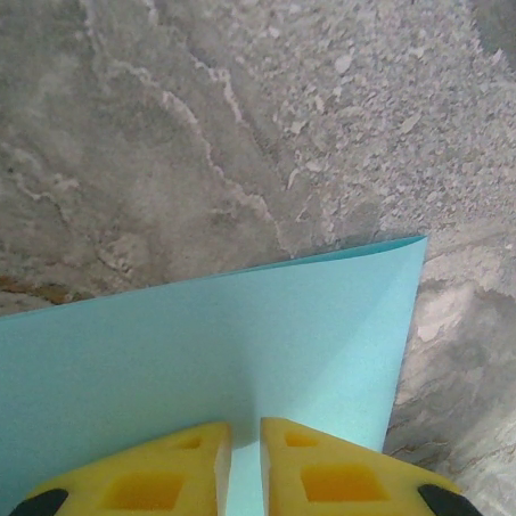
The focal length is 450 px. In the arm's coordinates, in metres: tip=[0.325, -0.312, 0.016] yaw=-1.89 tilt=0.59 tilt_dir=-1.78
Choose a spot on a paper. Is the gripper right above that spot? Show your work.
Paper: pixel (56, 387)
Spot straight below the gripper: (238, 441)
Error right in the picture: about -0.032 m
Error up in the picture: about 0.026 m
Picture right, in the arm's axes = (cos(yaw), sin(yaw)) = (cos(-1.89), sin(-1.89)) = (-0.314, -0.949)
Picture up, in the arm's axes = (-sin(yaw), cos(yaw)) = (0.949, -0.314)
Move = error right * picture right + error up * picture up = -0.032 * (-0.314, -0.949) + 0.026 * (0.949, -0.314) = (0.035, 0.022) m
Target = tip + move = (0.325, -0.312) + (0.035, 0.022) = (0.360, -0.290) m
Length of the move = sqrt(0.035^2 + 0.022^2) = 0.041 m
Lined up (within 0.02 m)? 0.041 >= 0.02, so no
